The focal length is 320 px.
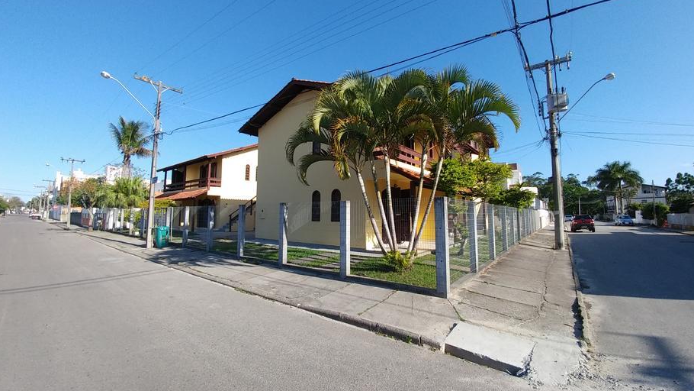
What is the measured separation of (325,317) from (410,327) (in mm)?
1674

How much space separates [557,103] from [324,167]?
11.6 m

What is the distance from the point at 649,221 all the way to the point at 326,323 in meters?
59.6

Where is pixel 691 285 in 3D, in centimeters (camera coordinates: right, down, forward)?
(837, 219, 769)

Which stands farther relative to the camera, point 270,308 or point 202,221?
point 202,221

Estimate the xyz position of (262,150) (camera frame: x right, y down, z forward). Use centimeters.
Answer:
(-495, -265, 1872)

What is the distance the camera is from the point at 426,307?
6.18m

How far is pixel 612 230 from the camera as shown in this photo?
31934 millimetres

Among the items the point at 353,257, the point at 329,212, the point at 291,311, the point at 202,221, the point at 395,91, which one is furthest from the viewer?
the point at 202,221

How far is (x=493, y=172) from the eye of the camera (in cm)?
1223

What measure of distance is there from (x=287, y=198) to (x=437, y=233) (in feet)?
36.1

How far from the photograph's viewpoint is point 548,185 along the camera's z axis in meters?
78.4

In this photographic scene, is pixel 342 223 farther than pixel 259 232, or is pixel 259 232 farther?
pixel 259 232

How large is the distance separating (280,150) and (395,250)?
10972 millimetres

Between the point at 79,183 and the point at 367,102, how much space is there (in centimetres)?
5821

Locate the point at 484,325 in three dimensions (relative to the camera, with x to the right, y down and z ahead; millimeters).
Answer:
(2287, 2153, 5299)

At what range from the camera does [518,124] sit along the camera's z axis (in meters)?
7.68

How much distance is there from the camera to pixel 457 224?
8.97 m

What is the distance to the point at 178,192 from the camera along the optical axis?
87.0ft

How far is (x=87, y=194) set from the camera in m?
37.5

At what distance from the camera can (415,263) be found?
9366mm

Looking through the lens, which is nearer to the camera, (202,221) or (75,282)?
(75,282)

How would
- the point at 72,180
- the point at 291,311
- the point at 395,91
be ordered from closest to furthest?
the point at 291,311, the point at 395,91, the point at 72,180
